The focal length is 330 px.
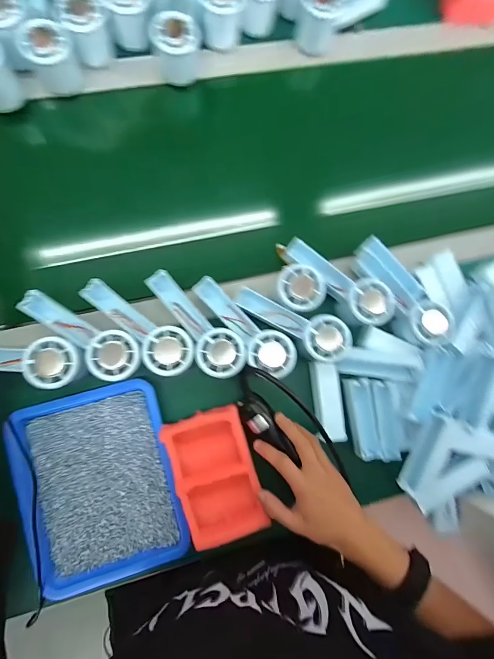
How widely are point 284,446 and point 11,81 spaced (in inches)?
22.87

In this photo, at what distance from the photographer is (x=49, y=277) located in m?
0.672

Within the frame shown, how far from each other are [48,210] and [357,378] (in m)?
0.690

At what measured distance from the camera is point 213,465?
396mm

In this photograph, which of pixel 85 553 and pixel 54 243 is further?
pixel 54 243

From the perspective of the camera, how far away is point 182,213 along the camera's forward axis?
87.8cm

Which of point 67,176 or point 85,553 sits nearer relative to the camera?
point 85,553

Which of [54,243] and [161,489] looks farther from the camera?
[54,243]

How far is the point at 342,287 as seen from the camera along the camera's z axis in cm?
42.7

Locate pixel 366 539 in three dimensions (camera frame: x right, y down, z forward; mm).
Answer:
(133, 233, 365)

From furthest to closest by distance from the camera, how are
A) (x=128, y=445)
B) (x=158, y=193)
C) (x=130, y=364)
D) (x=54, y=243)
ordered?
(x=158, y=193) > (x=54, y=243) > (x=128, y=445) > (x=130, y=364)

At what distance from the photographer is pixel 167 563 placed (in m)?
0.392

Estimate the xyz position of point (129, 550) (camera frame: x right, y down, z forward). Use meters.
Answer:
(-0.140, 0.263, 0.390)

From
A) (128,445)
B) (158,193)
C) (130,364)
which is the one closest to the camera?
(130,364)

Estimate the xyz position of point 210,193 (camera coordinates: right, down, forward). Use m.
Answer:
(-0.097, -0.364, 0.878)

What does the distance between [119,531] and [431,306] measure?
1.566 feet

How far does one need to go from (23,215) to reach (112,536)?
60.0 cm

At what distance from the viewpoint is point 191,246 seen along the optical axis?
85.5cm

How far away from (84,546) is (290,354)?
33.3cm

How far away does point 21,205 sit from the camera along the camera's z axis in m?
0.637

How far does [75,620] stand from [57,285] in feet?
1.868

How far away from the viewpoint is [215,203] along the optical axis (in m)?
0.892

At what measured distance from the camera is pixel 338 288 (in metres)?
0.429
